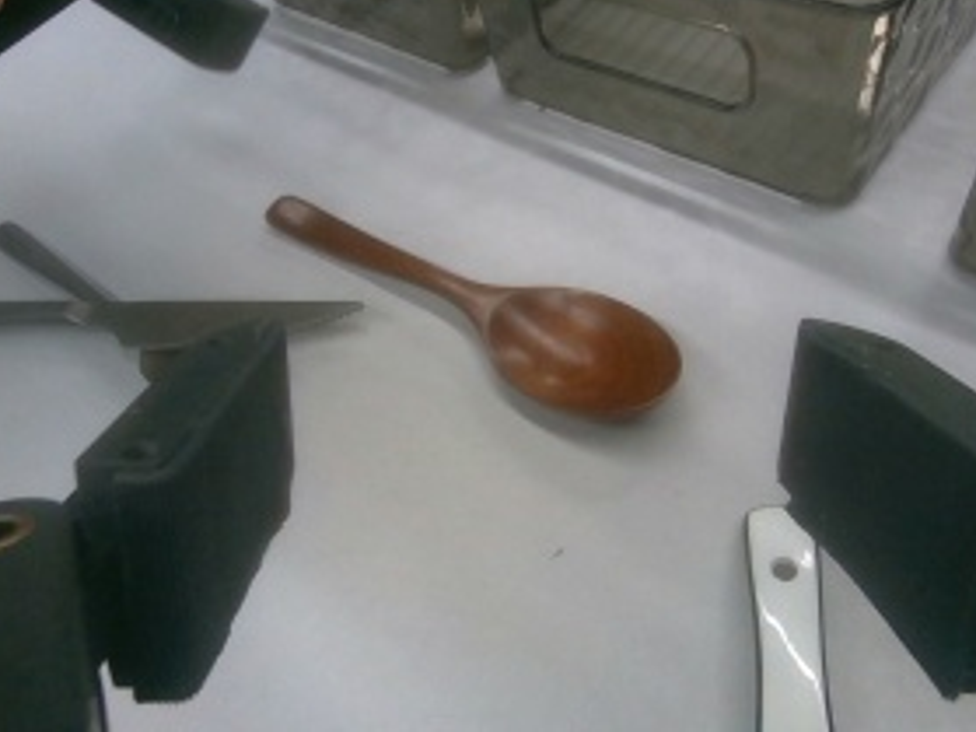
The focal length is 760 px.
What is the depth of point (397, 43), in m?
0.35
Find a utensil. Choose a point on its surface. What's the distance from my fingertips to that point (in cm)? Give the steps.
Where the fingertips would meet: pixel (528, 357), depth ≈ 11.2 cm
Utensil: pixel (781, 544), depth ≈ 18.8 cm
Ahead = object depth - fingertip depth = 18.8 - 11.2 = 7.6 cm
Right of the fingertips ≈ 6.9 cm
Down from the fingertips ≈ 5.1 cm
Straight-line distance = √(ahead² + right² + down²) = √(7.6² + 6.9² + 5.1²) = 11.5 cm
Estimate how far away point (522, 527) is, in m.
0.22
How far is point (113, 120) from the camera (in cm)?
38.9
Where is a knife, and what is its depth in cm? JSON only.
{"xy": [162, 323], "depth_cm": 28.7}
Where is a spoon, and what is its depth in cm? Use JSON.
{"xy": [585, 355], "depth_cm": 22.2}
